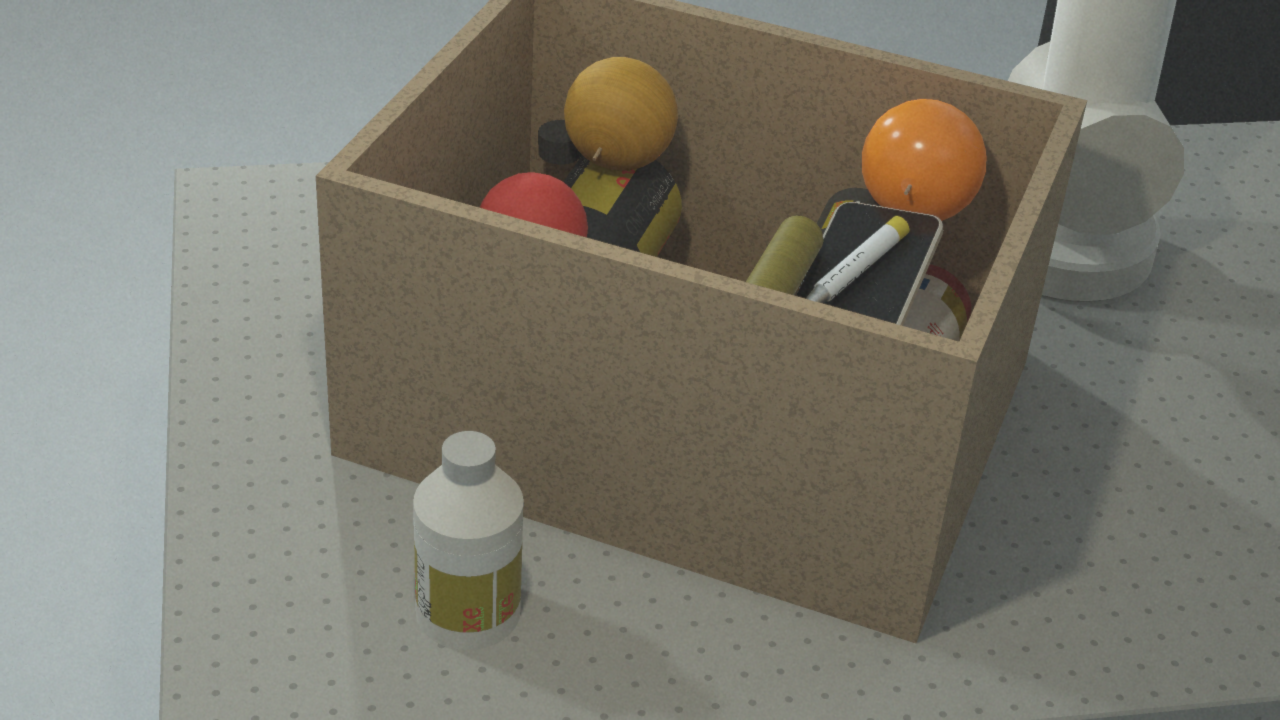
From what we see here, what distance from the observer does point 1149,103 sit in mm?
1390

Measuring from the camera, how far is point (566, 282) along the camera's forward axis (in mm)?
1111

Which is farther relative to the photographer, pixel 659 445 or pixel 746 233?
pixel 746 233

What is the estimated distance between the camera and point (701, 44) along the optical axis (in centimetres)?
132.6

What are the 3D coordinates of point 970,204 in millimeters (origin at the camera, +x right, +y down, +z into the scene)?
(226, -106, 1319)

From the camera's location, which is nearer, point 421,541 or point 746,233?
point 421,541

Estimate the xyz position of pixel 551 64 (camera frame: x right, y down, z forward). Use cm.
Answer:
(-6.3, -21.1, 138.3)

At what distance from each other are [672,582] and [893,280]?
0.233 m

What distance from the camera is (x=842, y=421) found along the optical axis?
109.4cm

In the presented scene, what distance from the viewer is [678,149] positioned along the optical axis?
1.384 meters

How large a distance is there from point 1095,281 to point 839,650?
1.385ft

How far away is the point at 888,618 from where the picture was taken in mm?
1169

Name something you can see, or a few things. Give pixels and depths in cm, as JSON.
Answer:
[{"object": "bottle", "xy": [468, 547], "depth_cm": 109.4}, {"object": "cap", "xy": [556, 143], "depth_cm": 134.4}]

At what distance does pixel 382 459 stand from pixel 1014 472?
0.422 m

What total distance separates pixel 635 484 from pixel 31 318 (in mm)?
1581

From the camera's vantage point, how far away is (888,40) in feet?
10.682

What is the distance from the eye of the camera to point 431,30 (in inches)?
125.70

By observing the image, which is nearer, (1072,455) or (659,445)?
(659,445)
